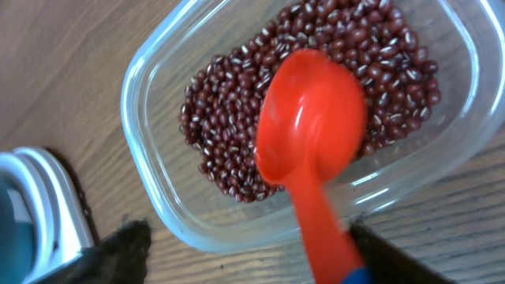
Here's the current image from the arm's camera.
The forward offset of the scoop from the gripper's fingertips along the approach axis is 3.4 centimetres.
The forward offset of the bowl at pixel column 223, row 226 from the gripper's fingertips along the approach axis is 8.7 centimetres.
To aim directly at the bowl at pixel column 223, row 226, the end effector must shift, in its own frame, down.
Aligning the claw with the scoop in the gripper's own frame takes 2.7 centimetres to the right and 3.5 centimetres up.
